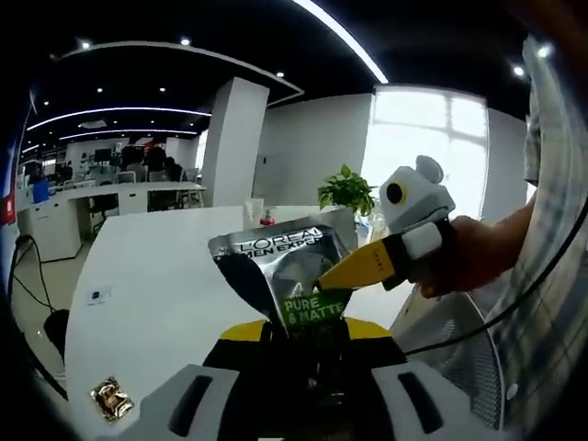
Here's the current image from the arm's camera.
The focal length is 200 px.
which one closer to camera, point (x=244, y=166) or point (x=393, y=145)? point (x=393, y=145)
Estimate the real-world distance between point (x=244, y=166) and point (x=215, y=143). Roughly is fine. 61 cm
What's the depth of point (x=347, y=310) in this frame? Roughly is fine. 39 cm
